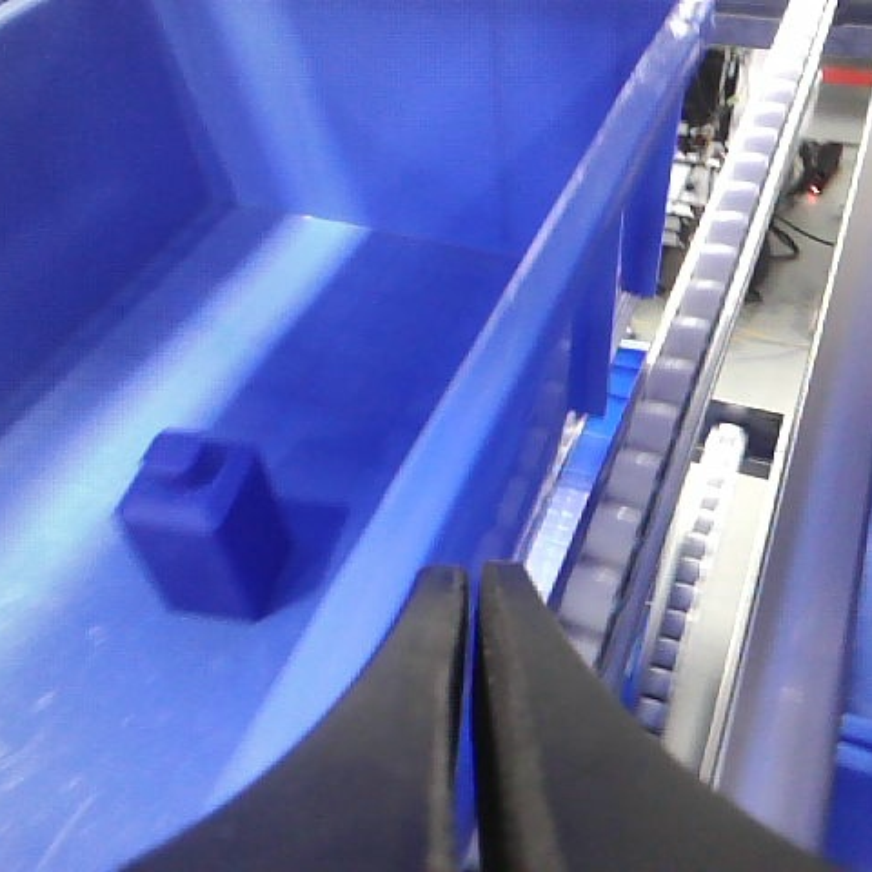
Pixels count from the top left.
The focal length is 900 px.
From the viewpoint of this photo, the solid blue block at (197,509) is 34.1 cm away.
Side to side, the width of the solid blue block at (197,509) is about 7.2 cm.
